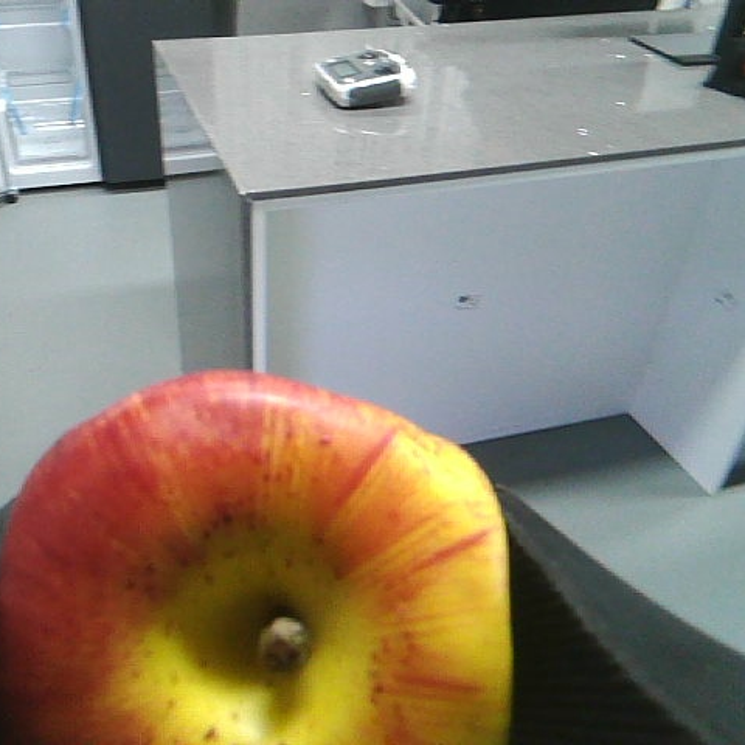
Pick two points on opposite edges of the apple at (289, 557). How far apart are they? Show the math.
Physical size ≈ 6.0 cm
Edge pixels: (0, 557), (506, 557)
Size in the image = 506 - 0 = 506 px
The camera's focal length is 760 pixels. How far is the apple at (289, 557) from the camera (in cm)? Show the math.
Distance = focal length · physical size / size in the image = 760 · 6.0 / 506 = 9.0 cm
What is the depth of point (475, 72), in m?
1.506
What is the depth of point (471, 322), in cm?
174.4
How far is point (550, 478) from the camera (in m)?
1.883
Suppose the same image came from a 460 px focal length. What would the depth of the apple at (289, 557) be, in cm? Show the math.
Distance = focal length · physical size / size in the image = 460 · 6.0 / 506 = 5.5 cm
